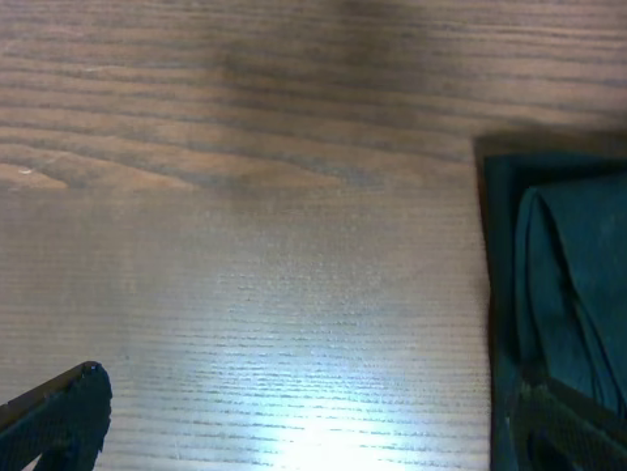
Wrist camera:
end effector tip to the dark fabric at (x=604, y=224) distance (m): 0.177
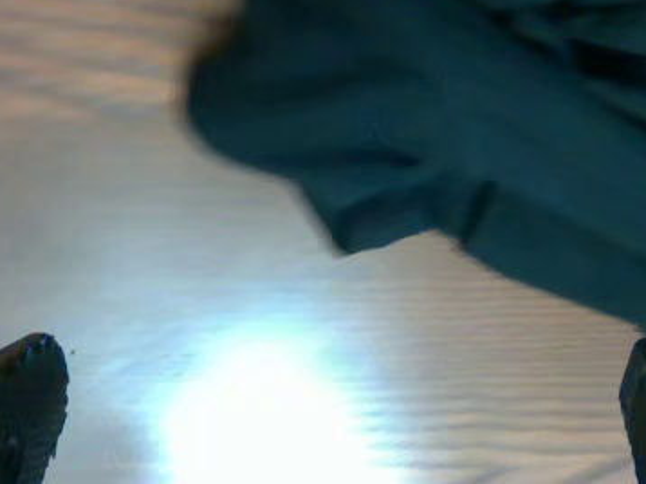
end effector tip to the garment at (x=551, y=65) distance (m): 0.230
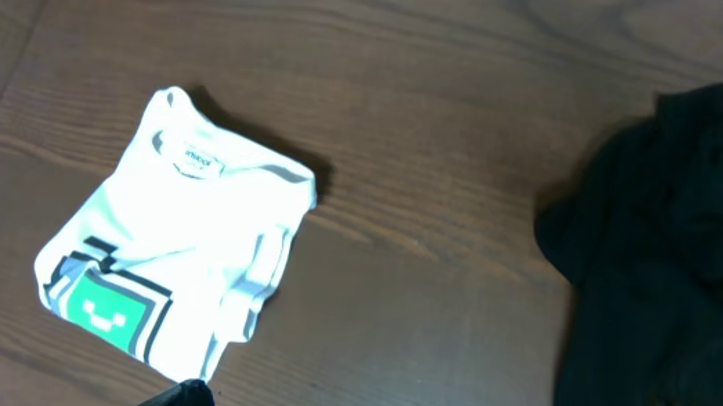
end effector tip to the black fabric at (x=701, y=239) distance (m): 0.329
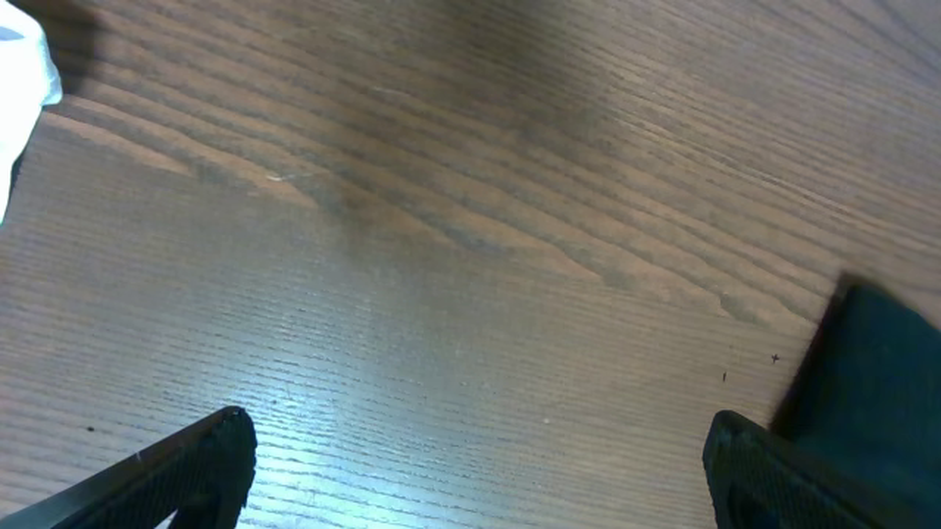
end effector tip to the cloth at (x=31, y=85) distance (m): 0.226
